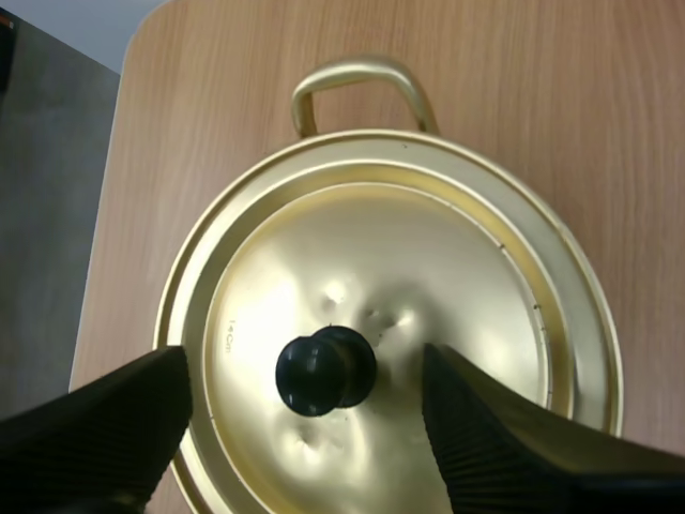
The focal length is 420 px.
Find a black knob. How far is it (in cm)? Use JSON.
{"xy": [323, 371], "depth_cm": 12.0}
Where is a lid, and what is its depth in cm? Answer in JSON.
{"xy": [428, 269], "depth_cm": 14.7}
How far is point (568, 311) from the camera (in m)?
0.128
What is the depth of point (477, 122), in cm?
21.7
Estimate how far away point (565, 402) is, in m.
0.126
